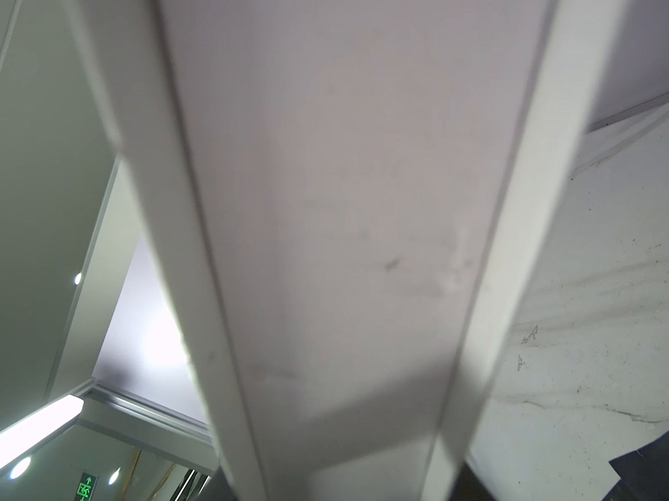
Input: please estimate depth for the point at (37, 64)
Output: 1.268 meters
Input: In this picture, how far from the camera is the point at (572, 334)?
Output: 0.461 meters
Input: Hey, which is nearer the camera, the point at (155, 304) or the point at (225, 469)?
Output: the point at (225, 469)
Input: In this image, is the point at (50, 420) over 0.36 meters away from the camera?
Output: yes
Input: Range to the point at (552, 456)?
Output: 0.425 meters
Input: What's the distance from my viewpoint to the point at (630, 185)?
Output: 0.447 meters
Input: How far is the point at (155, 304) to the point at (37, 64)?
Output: 1.344 meters
